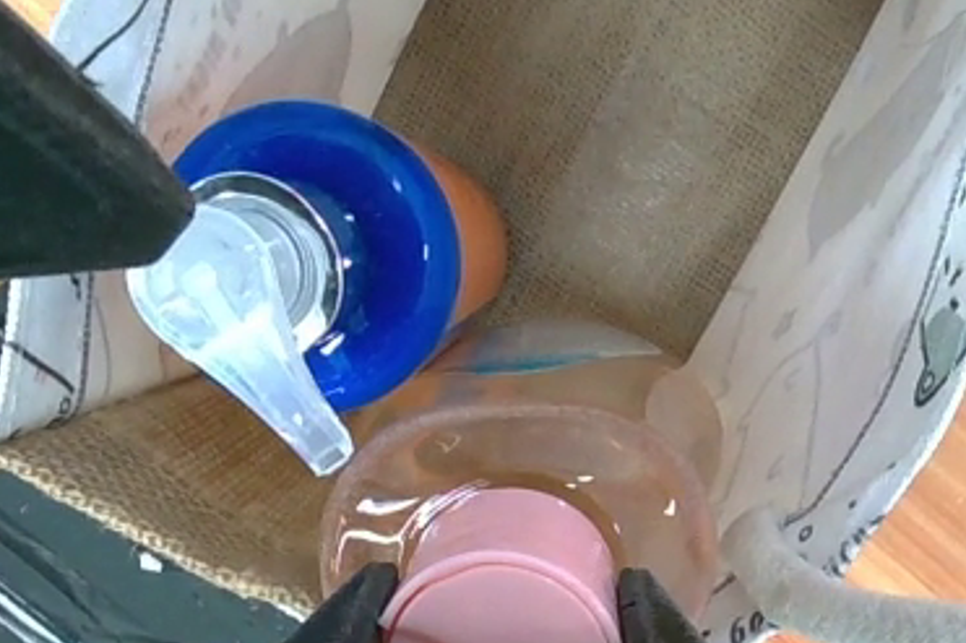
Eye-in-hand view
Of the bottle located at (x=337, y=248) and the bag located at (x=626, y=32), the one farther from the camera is the bag.
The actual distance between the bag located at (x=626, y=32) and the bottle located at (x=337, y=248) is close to 0.169 metres.
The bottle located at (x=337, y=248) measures 0.055 metres across.
